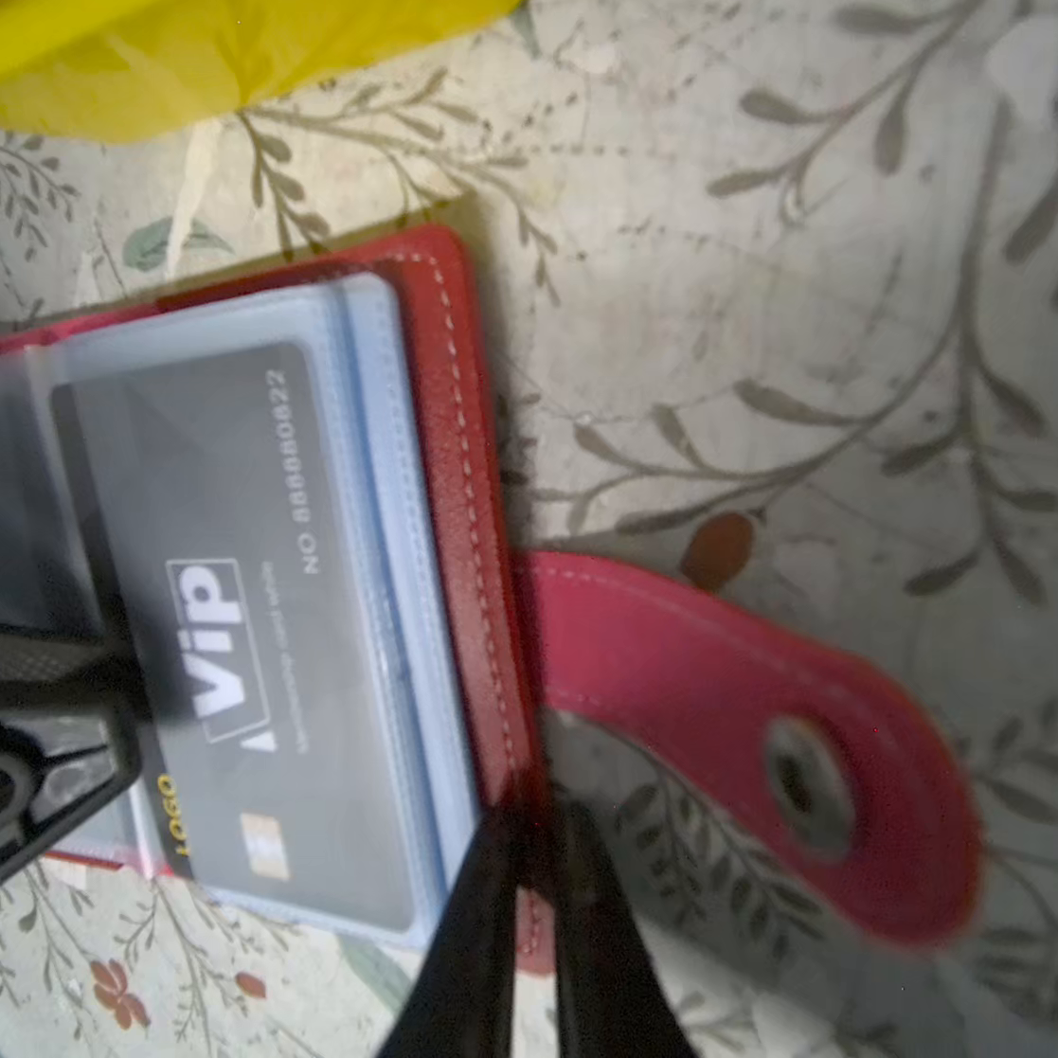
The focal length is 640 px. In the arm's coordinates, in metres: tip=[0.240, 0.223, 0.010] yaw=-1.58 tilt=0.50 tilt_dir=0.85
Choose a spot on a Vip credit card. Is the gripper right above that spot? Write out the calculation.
Vip credit card: pixel (199, 448)
Going straight down, the gripper lands at: (545, 843)
Gap right in the picture ~ -0.047 m
Gap up in the picture ~ 0.055 m
Picture right, in the arm's axes = (cos(yaw), sin(yaw)) = (cos(-1.58), sin(-1.58)) = (-0.009, -1.000)
Picture up, in the arm's axes = (-sin(yaw), cos(yaw)) = (1.000, -0.009)
Move = gap right * picture right + gap up * picture up = -0.047 * (-0.009, -1.000) + 0.055 * (1.000, -0.009) = (0.055, 0.047) m
New position = tip + move = (0.240, 0.223) + (0.055, 0.047) = (0.295, 0.270) m
Length of the move = sqrt(0.055**2 + 0.047**2) = 0.072 m
Lined up (within 0.02 m)? 0.072 >= 0.02, so no
